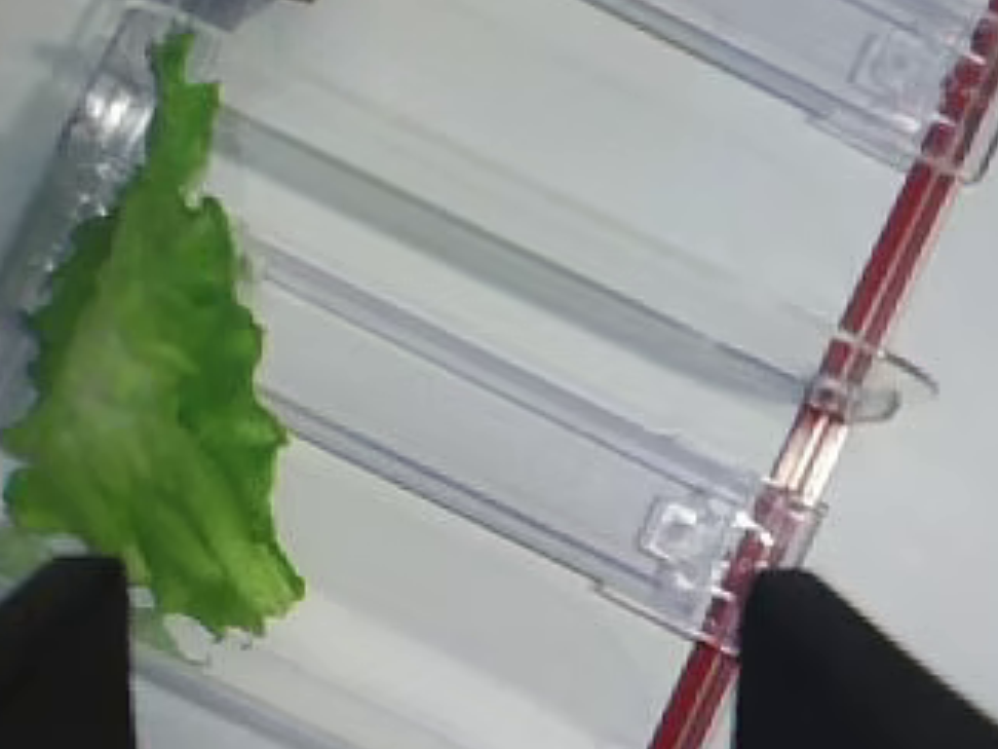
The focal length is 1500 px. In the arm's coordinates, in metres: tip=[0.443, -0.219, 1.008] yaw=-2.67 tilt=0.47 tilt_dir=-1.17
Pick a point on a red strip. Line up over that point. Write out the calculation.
Red strip: pixel (805, 463)
Where the gripper would land: (407, 528)
Offset right in the picture ≈ 0.089 m
Offset up in the picture ≈ 0.015 m
Picture right, in the arm's axes = (cos(yaw), sin(yaw)) = (cos(-2.67), sin(-2.67)) = (-0.891, -0.454)
Picture up, in the arm's axes = (-sin(yaw), cos(yaw)) = (0.454, -0.891)
Move = offset right · picture right + offset up · picture up = 0.089 · (-0.891, -0.454) + 0.015 · (0.454, -0.891) = (-0.072, -0.054) m
New position = tip + move = (0.443, -0.219) + (-0.072, -0.054) = (0.371, -0.273) m
Length of the move = √((-0.072)² + (-0.054)²) = 0.090 m
Already lined up (within 0.02 m)? 0.090 ≥ 0.02, so no
